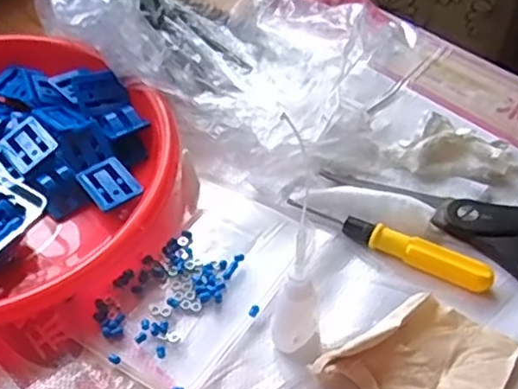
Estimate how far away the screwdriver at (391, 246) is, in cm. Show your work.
Edge pixels: (288, 200), (493, 284)
Real size parallel to the image plane ≈ 15.1 cm
Size in the image = √((493 − 288)² + (284 − 200)²) = 222 px
Focal length ≈ 660 px
Depth = focal length × real size ÷ size in the image = 660 × 15.1 ÷ 222 = 44.9 cm
